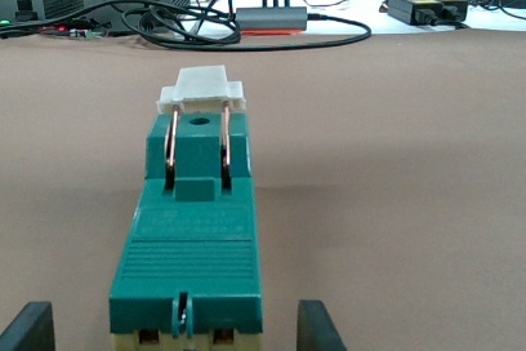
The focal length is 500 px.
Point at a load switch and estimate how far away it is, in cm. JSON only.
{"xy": [187, 239], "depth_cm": 16.0}
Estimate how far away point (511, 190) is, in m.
0.24
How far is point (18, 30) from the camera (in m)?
0.66
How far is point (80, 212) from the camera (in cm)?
23.8
